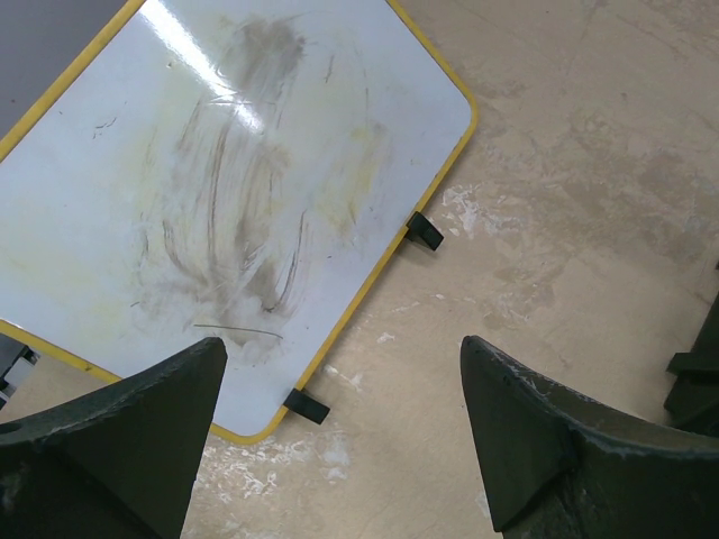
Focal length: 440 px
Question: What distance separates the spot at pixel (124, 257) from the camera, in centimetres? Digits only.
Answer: 23.9

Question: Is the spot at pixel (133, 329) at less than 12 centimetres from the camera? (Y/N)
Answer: N

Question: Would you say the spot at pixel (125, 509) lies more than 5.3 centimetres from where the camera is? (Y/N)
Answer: Y

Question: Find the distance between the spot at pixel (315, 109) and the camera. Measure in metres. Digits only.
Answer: 0.277

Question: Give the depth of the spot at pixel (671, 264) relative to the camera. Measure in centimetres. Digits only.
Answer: 33.1

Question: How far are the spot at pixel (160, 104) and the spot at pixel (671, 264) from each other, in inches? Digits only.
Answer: 14.5

